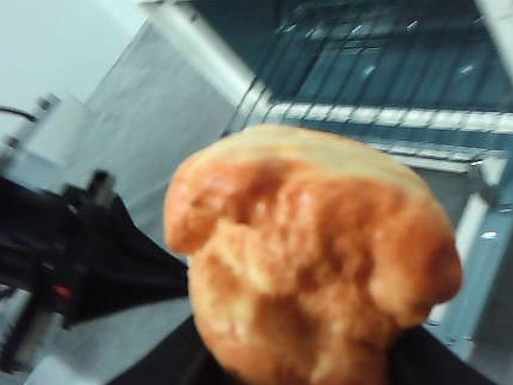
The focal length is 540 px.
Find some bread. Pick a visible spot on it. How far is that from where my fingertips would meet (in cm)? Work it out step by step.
Where the fingertips would meet: pixel (300, 298), depth ≈ 12.3 cm
Bread: pixel (311, 266), depth ≈ 8.0 cm
Ahead = object depth − fingertip depth = 8.0 − 12.3 = -4.3 cm
Right of the fingertips ≈ 0.1 cm
Down from the fingertips ≈ -1.5 cm
Straight-line distance = √(ahead² + right² + down²) = √((-4.3)² + 0.1² + (-1.5)²) = 4.6 cm
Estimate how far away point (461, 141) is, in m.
0.41
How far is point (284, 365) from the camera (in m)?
0.08
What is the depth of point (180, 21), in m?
0.46
